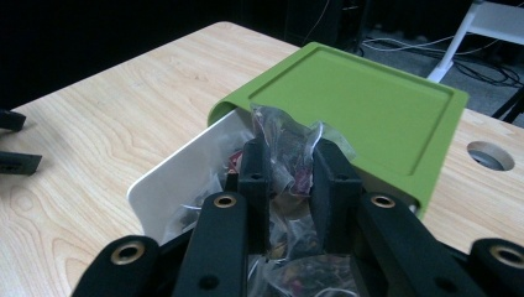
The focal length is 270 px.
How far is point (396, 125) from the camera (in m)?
0.179
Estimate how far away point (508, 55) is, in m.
1.556
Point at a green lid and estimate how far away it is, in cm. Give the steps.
Pixel: (393, 111)
Endpoints: (254, 79), (445, 152)
Size in the image = √((445 − 254)² + (152 − 79)²) = 204 px
Physical size ≈ 13.6 cm
Distance = focal length × physical size ÷ size in the image = 270 × 13.6 ÷ 204 = 18.0 cm
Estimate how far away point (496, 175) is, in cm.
30.8
